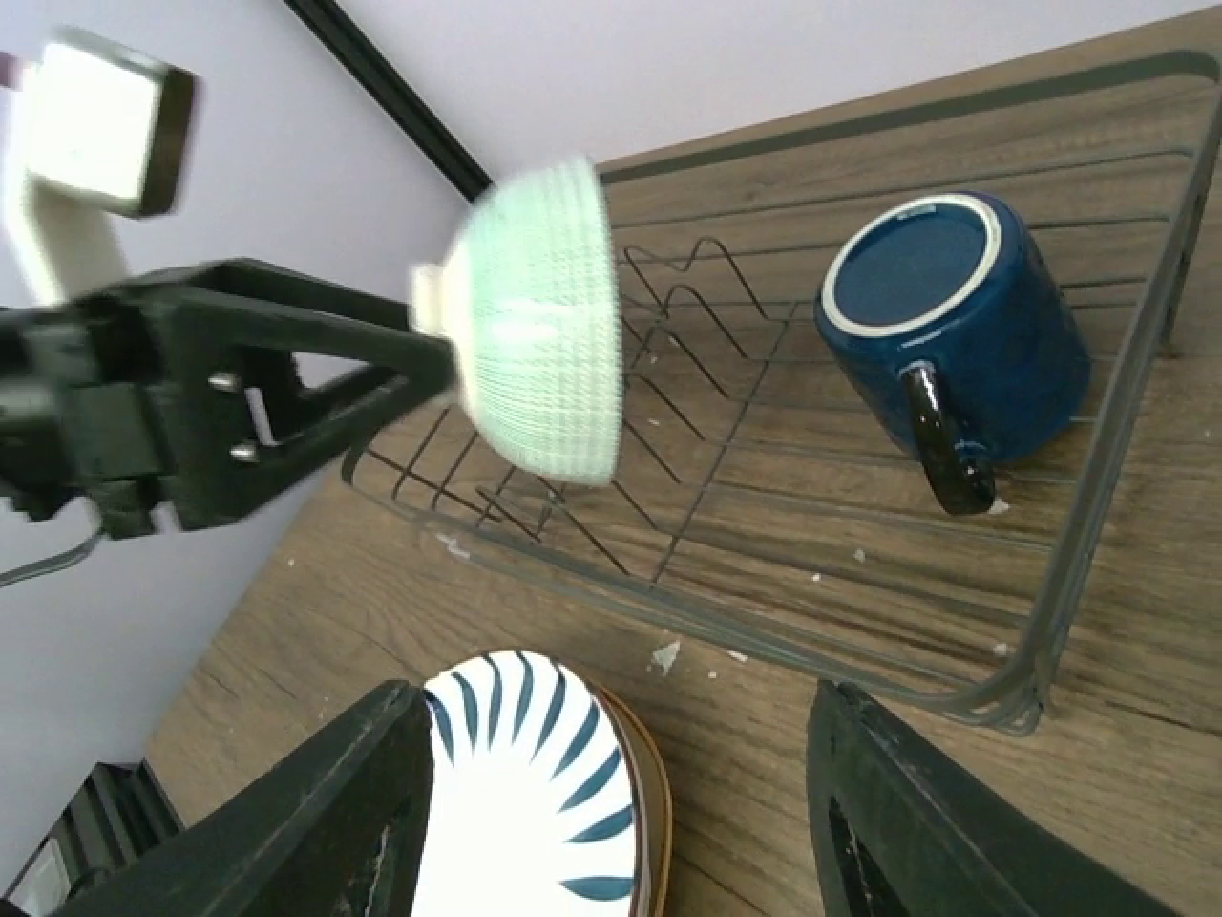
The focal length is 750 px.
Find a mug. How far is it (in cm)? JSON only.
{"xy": [944, 316], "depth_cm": 26.9}
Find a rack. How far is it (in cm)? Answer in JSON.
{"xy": [760, 526], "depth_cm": 39.8}
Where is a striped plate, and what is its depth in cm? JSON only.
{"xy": [531, 820], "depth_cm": 33.4}
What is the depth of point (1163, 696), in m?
0.26
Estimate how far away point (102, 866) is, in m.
0.60
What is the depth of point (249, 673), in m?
0.63
